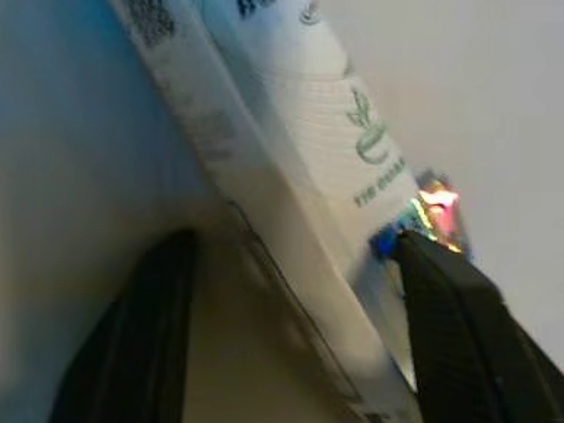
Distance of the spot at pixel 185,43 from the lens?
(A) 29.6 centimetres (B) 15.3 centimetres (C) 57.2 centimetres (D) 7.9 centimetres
(D)
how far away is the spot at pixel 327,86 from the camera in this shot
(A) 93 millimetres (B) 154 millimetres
(A)
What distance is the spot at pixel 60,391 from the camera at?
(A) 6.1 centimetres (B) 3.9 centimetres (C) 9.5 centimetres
(A)
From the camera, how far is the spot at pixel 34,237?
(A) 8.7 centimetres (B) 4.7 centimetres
(A)
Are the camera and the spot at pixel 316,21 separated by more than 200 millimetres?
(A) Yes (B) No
(B)
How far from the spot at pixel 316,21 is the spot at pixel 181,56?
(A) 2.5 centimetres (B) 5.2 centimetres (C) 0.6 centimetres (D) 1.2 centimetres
(A)
